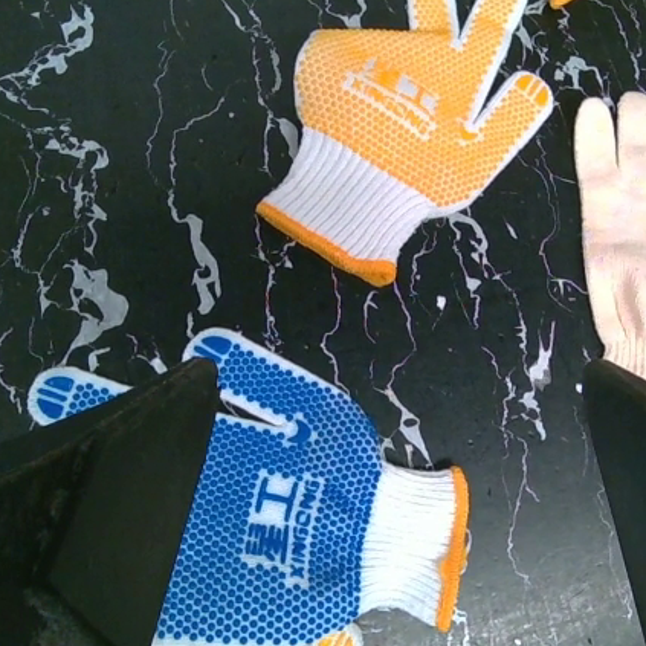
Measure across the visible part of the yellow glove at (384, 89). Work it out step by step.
Actual size ≈ 12.0 cm
Endpoints: (321, 31), (487, 184)
Apparent size = √((487 − 321)² + (184 − 31)²) = 226 px
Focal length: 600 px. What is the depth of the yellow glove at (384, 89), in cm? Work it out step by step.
Distance from the camera = focal length × actual size ÷ apparent size = 600 × 12.0 ÷ 226 = 31.9 cm
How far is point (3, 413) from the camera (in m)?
0.276
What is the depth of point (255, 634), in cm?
25.5
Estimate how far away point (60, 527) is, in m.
0.082
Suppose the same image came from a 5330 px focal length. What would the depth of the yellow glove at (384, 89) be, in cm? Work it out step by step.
Distance from the camera = focal length × actual size ÷ apparent size = 5330 × 12.0 ÷ 226 = 283.0 cm
